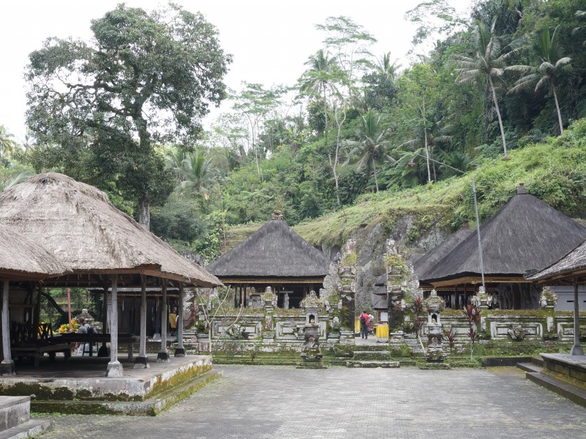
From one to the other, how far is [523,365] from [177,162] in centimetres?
4154

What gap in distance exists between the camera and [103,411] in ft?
31.9

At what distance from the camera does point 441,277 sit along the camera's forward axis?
24.9 metres

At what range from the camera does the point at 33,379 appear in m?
10.0

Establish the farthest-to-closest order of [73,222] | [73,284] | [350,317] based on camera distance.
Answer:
[350,317]
[73,284]
[73,222]

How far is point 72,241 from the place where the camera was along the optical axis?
421 inches

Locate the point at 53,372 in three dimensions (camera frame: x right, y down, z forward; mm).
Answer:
(-4419, 2817, 11534)

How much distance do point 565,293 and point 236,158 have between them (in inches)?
1887

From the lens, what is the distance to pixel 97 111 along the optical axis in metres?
28.8

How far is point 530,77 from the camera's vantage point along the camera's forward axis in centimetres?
3827

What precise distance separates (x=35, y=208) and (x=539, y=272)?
35.6 feet

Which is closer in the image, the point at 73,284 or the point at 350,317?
the point at 73,284

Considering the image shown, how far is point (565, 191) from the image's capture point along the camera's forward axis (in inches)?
1185

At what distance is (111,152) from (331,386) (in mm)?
17915

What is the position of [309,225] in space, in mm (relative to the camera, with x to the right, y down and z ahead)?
(1217, 463, 47424)

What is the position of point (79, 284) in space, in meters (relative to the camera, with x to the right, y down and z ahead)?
(-4.89, 1.48, 14.31)

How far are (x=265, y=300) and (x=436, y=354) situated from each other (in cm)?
579

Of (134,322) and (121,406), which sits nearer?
(121,406)

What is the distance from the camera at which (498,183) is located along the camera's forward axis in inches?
1308

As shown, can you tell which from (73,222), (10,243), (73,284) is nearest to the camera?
(10,243)

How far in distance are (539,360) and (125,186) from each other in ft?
63.3

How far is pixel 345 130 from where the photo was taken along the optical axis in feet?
185

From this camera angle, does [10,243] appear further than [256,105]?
No
